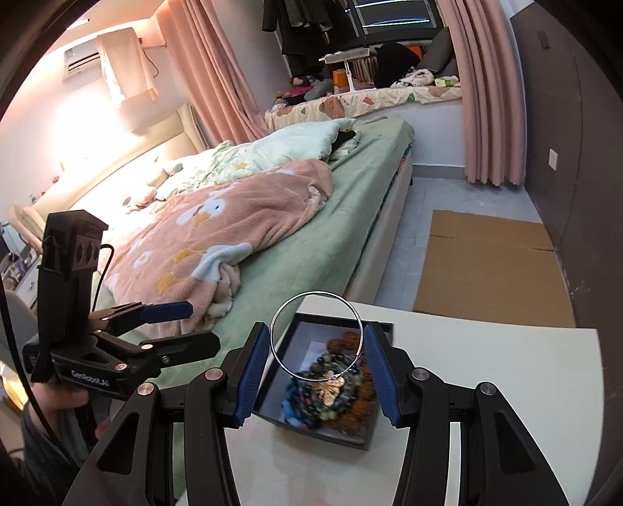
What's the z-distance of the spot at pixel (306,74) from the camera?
about 163.9 centimeters
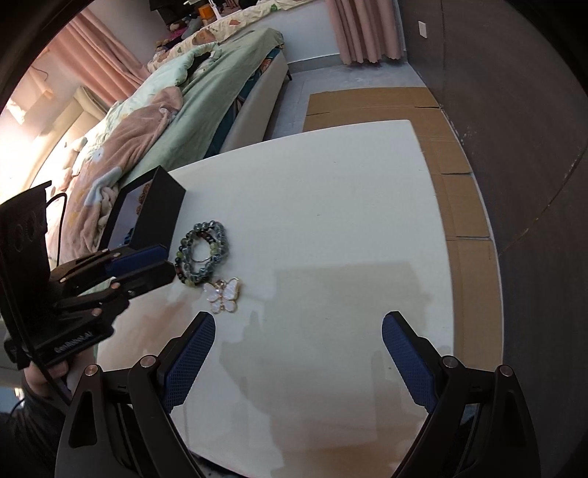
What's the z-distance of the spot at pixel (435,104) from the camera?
about 76.2 centimeters
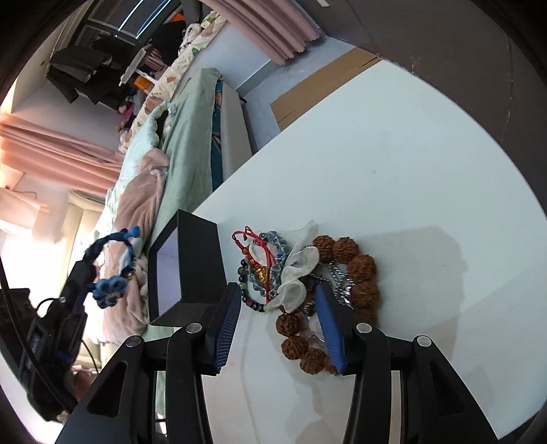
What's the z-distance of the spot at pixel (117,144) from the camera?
about 154.4 centimeters
